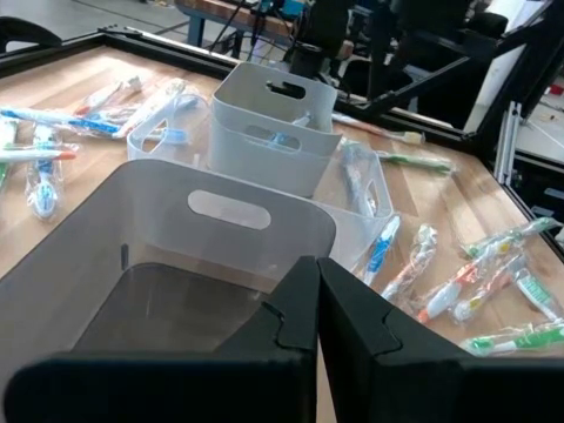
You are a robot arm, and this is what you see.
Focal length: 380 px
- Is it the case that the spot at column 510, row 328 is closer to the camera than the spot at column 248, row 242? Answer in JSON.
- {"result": false}
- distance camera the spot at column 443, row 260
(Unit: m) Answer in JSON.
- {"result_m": 0.413}
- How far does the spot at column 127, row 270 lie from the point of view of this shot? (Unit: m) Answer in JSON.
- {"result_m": 0.290}
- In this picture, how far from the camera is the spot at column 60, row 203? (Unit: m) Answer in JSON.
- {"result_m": 0.327}
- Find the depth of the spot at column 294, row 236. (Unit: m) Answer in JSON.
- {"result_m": 0.283}
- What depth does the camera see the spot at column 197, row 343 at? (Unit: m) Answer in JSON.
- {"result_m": 0.254}
